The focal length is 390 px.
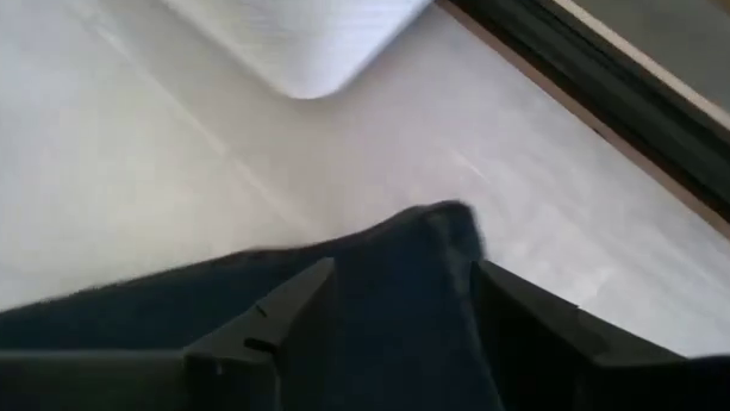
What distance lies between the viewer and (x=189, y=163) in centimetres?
19.2

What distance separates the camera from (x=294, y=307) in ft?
0.239

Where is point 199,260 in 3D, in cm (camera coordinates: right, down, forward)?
(-7.7, 2.5, 17.8)

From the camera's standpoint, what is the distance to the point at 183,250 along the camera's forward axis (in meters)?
0.179

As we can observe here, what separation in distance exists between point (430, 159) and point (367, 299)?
0.072 meters

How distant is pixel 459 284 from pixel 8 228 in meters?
0.218

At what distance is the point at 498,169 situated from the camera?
7.20 inches

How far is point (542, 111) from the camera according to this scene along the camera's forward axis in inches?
7.53

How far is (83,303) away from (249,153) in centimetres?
10.2

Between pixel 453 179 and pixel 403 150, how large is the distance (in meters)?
0.028

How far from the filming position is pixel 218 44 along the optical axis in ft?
0.690

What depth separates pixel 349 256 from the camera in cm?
17.6

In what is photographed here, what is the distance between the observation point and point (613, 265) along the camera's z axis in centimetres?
16.8

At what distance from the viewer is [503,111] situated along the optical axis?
0.629 feet

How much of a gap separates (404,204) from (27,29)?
23.7 centimetres

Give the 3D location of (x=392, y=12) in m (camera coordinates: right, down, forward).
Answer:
(0.012, -0.087, 0.174)

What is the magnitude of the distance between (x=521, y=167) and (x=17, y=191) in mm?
249

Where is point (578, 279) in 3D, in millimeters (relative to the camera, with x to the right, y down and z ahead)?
(93, 32, 167)
